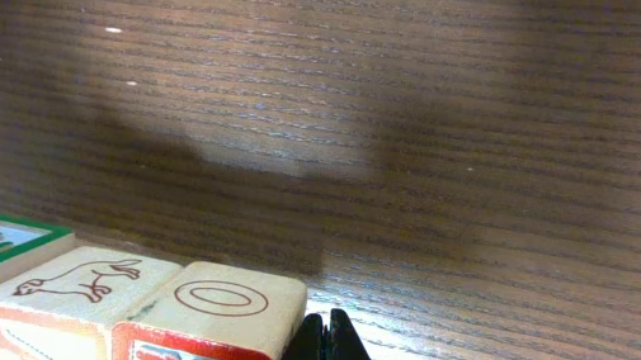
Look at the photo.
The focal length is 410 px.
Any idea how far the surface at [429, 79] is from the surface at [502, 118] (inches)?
0.9 in.
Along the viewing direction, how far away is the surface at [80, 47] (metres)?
0.132 m.
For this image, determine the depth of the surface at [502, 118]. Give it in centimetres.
11.4 cm.
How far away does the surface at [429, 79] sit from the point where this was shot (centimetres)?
11.7 cm.
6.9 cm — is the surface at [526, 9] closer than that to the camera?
No.
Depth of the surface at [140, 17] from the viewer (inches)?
5.1 in.
